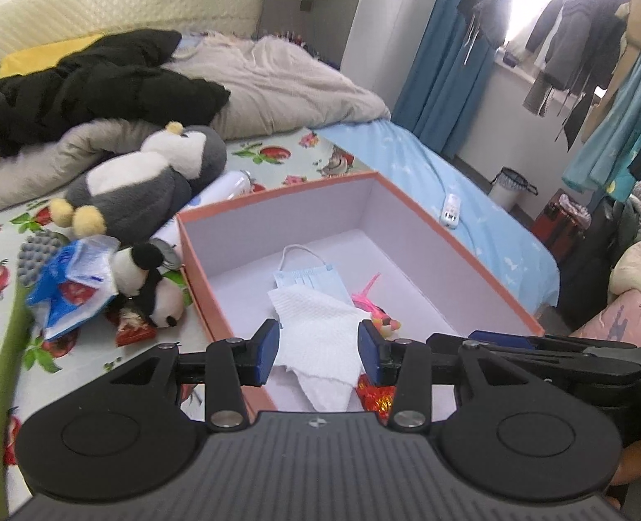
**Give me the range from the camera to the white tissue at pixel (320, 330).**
~34.8 cm

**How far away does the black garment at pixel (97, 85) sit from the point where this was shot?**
~41.9 cm

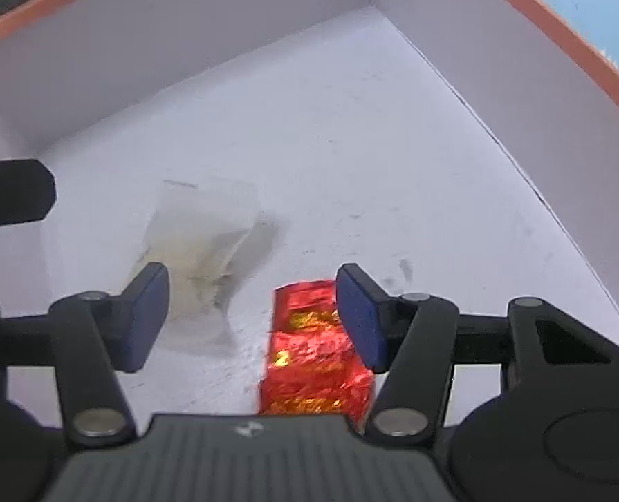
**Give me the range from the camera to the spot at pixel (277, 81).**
~36.0 cm

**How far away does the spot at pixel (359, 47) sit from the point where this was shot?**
~36.4 cm

